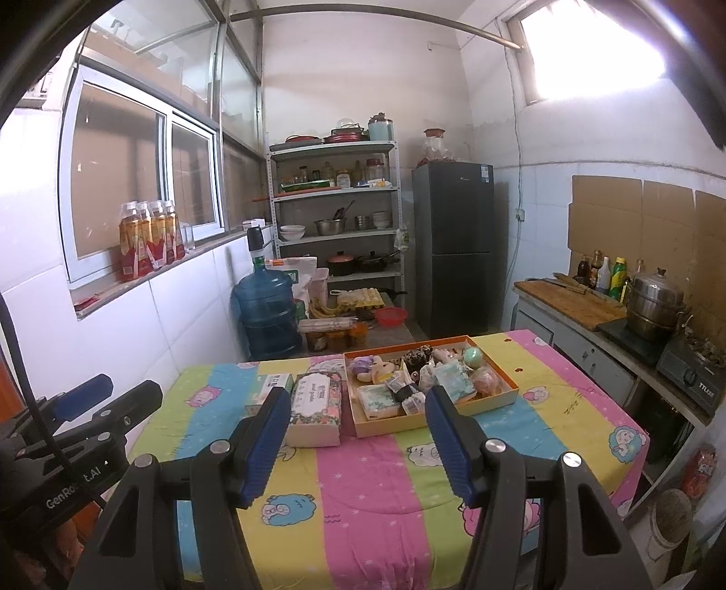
Guess how far the point at [445, 326] is from the lens. Use cm. Don't use digits.
two hundred twenty-nine centimetres
What's the depth to the orange tray? Use cm. Don't use digits.
forty-three centimetres
Does the point at [238, 150] lie farther from the camera than the point at [433, 230]? Yes or no?
no
Which is farther out, the floral tissue box or the point at [356, 211]?
the point at [356, 211]
